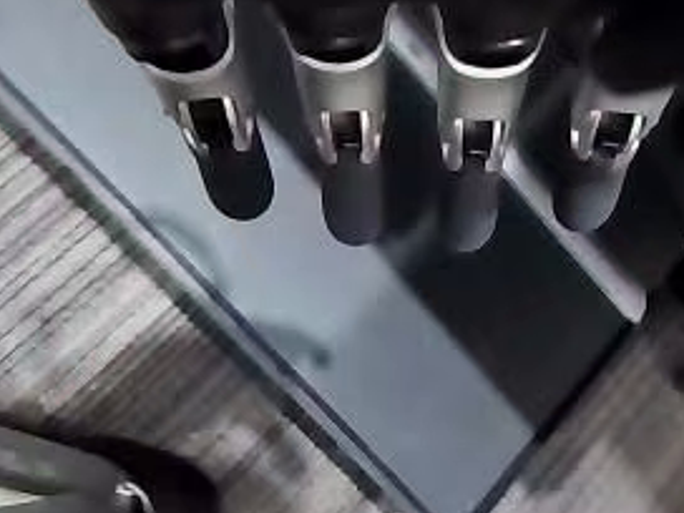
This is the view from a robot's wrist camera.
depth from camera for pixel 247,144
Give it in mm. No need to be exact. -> 148
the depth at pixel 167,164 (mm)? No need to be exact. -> 483
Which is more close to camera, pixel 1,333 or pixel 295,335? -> pixel 295,335
